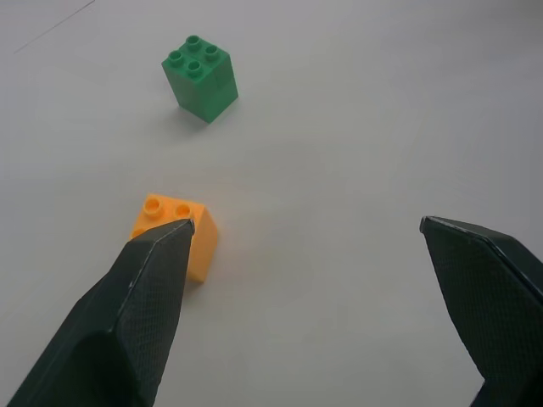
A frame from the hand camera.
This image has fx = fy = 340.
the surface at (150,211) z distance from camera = 6.2 inches
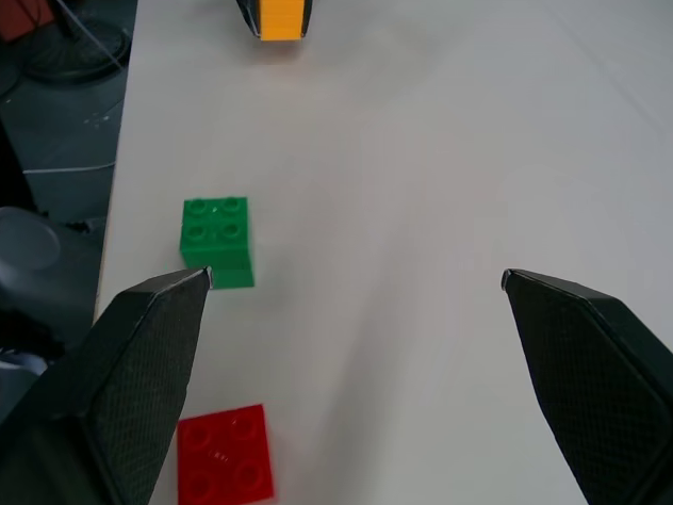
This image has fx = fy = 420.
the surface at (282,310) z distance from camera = 8.1 inches
